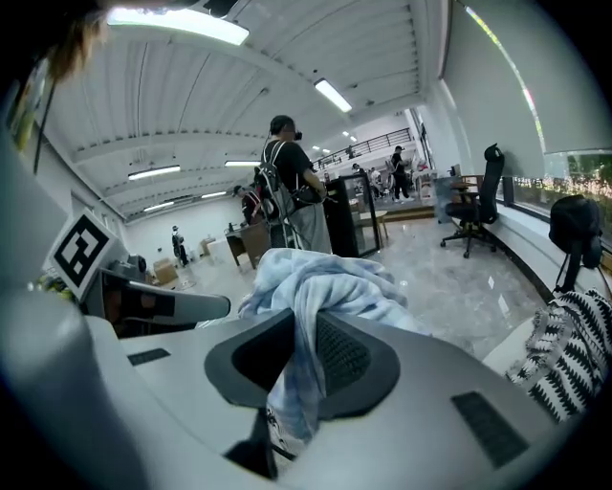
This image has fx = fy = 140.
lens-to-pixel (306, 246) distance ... 3.4 ft
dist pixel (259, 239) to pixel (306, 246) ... 5.8 ft
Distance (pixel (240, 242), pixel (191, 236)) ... 9.8 ft
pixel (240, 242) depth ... 9.2 ft
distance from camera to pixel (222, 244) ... 11.4 ft
